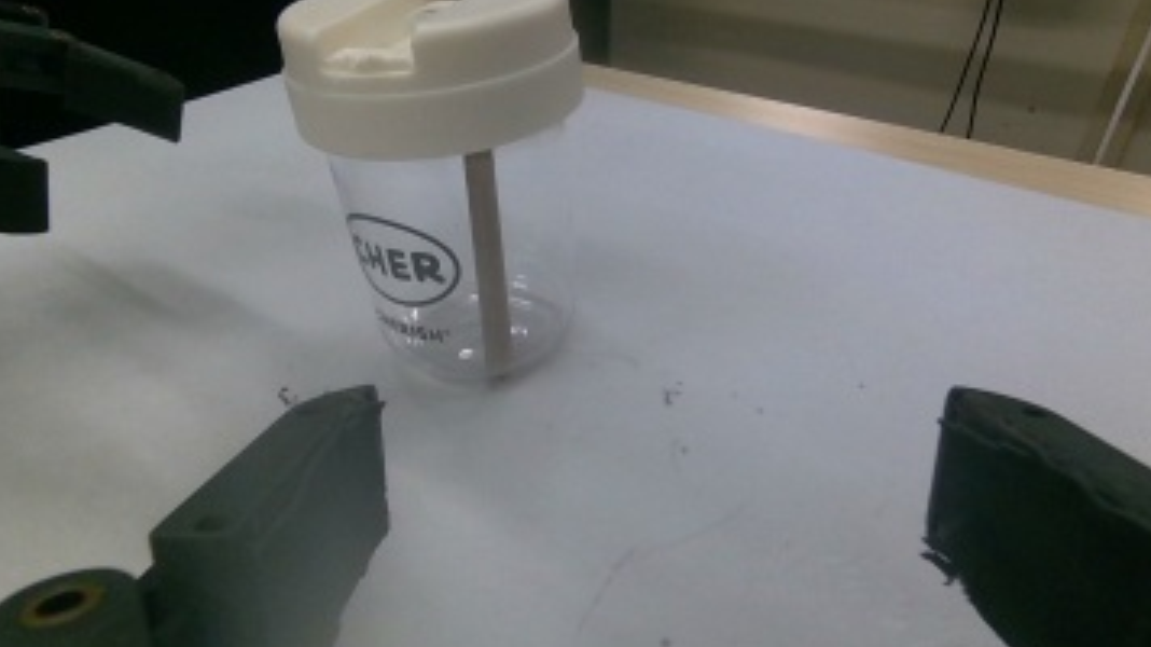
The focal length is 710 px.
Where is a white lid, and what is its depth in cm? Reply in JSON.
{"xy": [425, 76], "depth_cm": 16.7}
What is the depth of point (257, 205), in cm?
36.3
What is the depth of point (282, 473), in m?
0.07
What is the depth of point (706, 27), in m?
1.50
